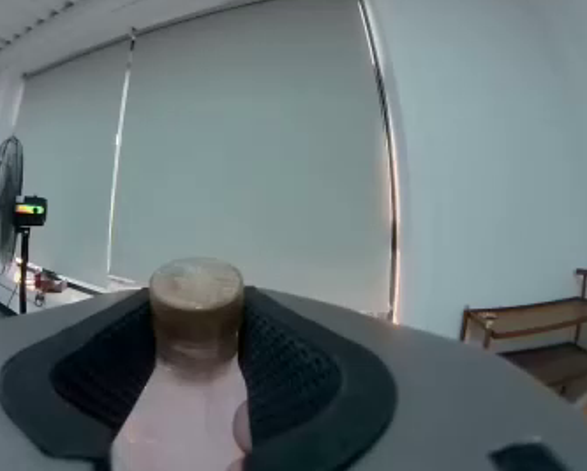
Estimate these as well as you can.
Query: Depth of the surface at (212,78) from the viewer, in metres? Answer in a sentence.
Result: The z-distance from the camera to the surface at (212,78) is 1.44 meters.
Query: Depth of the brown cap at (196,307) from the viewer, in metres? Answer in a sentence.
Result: The z-distance from the camera to the brown cap at (196,307) is 0.10 meters.
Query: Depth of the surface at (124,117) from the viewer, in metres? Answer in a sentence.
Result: The z-distance from the camera to the surface at (124,117) is 1.51 meters.
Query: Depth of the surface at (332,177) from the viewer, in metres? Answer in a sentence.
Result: The z-distance from the camera to the surface at (332,177) is 1.44 meters.
